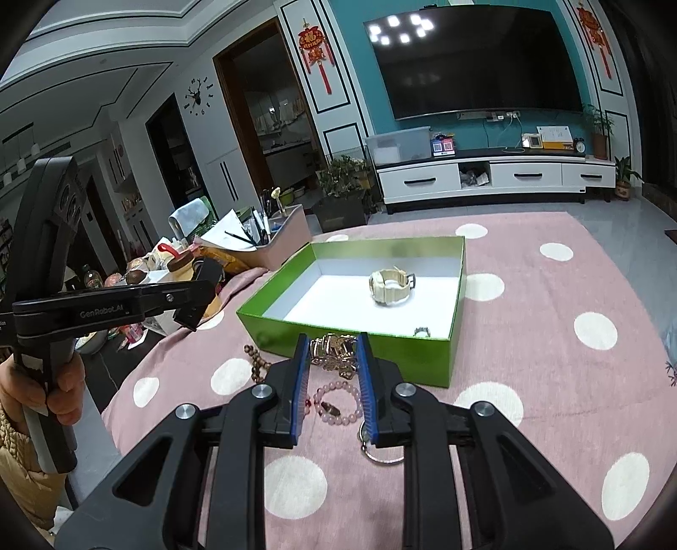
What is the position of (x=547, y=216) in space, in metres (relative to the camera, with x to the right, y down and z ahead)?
(0.482, -0.132, 0.433)

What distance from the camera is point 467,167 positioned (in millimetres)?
1628

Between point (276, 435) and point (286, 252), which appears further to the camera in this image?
point (286, 252)

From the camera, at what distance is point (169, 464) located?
4.0 cm

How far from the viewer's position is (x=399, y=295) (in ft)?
1.184

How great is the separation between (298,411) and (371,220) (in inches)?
78.71

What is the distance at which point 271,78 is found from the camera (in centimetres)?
316.6

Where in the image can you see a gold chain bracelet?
[334, 356]

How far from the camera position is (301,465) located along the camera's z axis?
0.656ft

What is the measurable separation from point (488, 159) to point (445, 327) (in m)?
1.700

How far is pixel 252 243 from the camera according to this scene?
589 millimetres

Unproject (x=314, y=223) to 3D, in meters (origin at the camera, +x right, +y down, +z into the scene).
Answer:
(-0.190, -0.465, 2.336)

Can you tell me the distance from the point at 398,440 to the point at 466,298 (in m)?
0.322

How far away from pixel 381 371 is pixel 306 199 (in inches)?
136.85

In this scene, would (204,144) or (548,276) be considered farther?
(204,144)

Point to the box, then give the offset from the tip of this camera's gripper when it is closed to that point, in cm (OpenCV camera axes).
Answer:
[423,360], offset (8.1, 4.2, 9.2)

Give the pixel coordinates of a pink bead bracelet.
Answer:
(339, 384)

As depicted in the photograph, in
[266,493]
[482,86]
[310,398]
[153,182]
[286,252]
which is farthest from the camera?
[153,182]

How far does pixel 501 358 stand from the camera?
0.233 meters

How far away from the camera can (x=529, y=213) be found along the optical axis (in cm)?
45.7

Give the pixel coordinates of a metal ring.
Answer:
(381,462)
